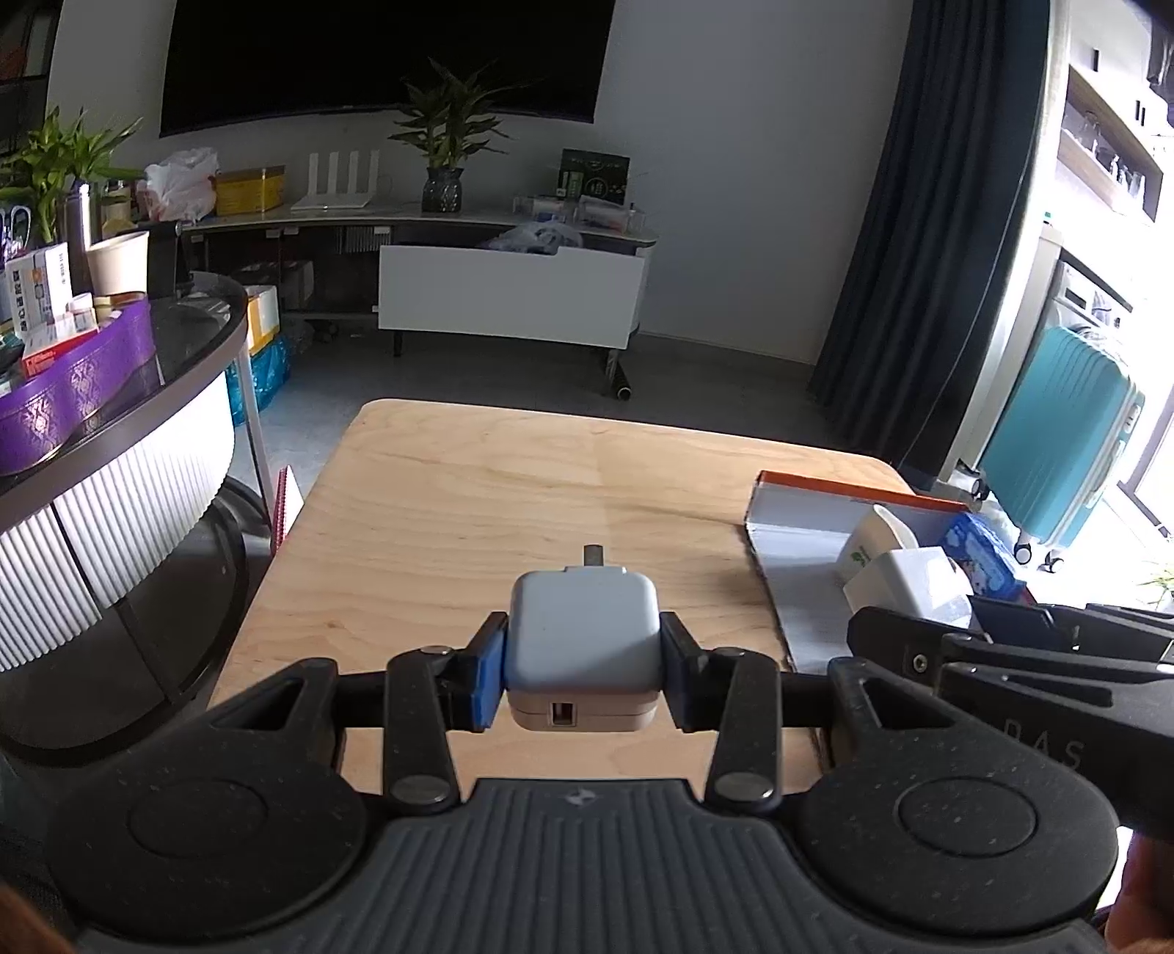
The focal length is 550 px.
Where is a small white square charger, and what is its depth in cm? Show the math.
Pixel: (582, 635)
Opposite edges: (582, 564), (582, 732)
Size in pixels = 732 - 564 = 168 px
Physical size ≈ 4.3 cm
Distance from the camera = focal length * physical size / size in pixels = 550 * 4.3 / 168 = 14.1 cm
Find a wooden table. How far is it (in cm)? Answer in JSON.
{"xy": [513, 500], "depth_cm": 36.2}
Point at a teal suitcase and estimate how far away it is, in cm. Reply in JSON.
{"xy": [1057, 434], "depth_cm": 93.5}
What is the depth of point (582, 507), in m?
0.37
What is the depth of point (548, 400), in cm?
122.6
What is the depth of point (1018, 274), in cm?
86.1
